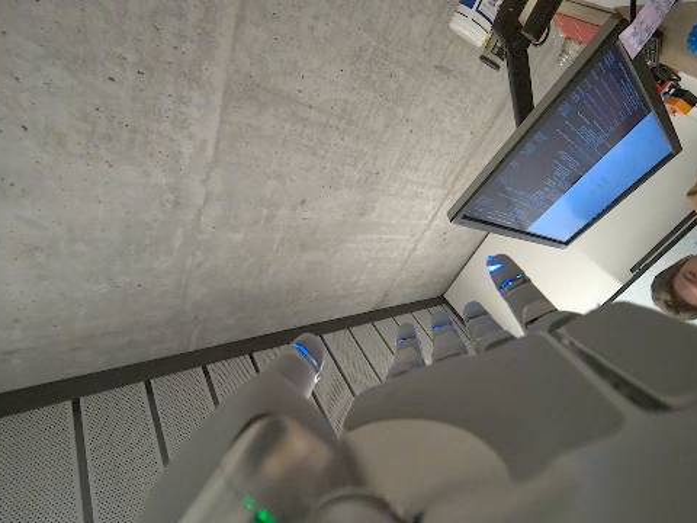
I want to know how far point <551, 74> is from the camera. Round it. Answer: Point <551, 74> is at a depth of 144 centimetres.
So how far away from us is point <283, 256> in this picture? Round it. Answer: In this image, the depth of point <283, 256> is roughly 136 centimetres.
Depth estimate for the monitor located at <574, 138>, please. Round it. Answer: The monitor located at <574, 138> lies at roughly 59 centimetres from the camera.
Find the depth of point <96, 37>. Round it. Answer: The distance between the camera and point <96, 37> comes out to 71 centimetres.
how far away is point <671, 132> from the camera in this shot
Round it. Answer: Looking through the camera, point <671, 132> is about 71 centimetres away.
